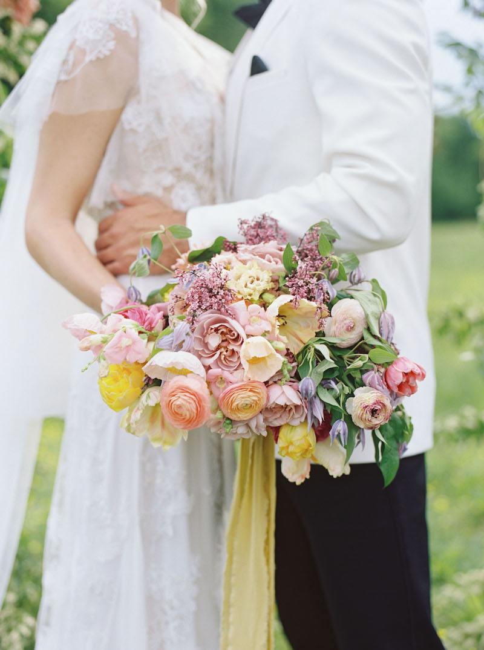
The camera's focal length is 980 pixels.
Query: is the pink garden rose at (218, 341) thinner than 90mm across
Yes or no?
Result: yes
Query: how big is the bridal bouquet lengthwise
Report lengths in mm. Use a full sentence.
Result: The actual length of the bridal bouquet is close to 383mm.
Query: Give the depth of the pink garden rose at (218, 341) relative to the camera. Report lengths in mm. Use a full sentence.
Result: From the viewpoint of this photo, the pink garden rose at (218, 341) is 1012mm away.
Query: From this vantage point, how far off is the bridal bouquet? Report lengths in mm. Use a full sentence.
Result: The camera sees the bridal bouquet at a depth of 994mm.
